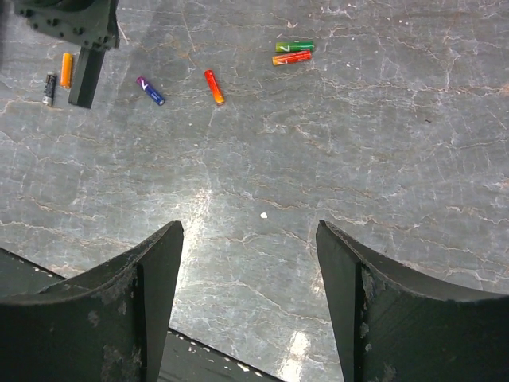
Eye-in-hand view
What's the spacing between the jaw tips and the orange-red battery at (292, 57)? (Unit: metres)
About 0.265 meters
What's the spacing between the jaw tips and the red battery at (214, 87)? (Unit: metres)
About 0.251 meters
